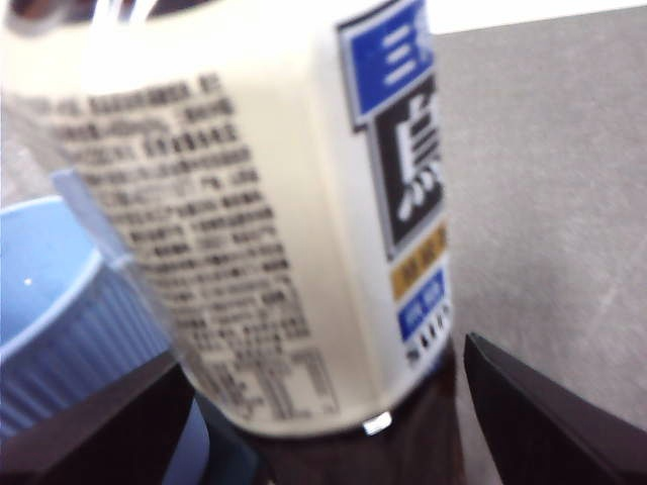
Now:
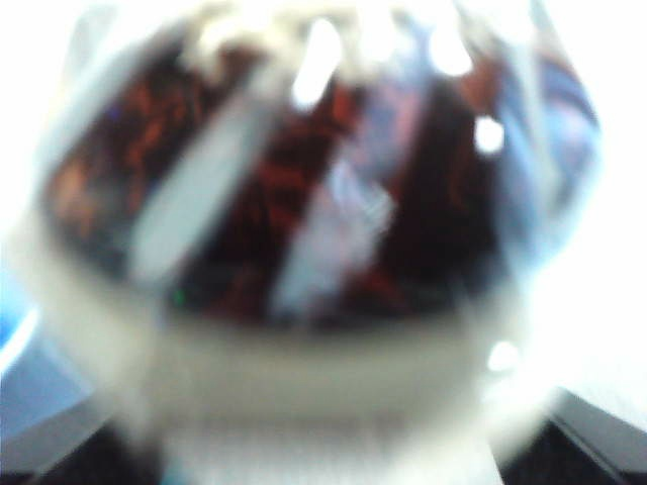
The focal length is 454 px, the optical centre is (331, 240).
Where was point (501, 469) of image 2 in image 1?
on the gripper
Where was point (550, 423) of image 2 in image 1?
on the gripper
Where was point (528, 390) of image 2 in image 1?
on the gripper
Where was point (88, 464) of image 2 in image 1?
on the gripper
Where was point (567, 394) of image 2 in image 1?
on the gripper
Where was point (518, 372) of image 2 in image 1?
on the gripper
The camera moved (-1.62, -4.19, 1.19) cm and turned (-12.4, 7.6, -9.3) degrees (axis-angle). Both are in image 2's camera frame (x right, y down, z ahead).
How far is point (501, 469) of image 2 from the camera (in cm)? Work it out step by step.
In image 1: it moves with the camera, so can't triangulate
Estimated depth ≈ 10.3 cm
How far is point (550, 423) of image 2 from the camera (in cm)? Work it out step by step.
In image 1: it moves with the camera, so can't triangulate
Estimated depth ≈ 8.2 cm
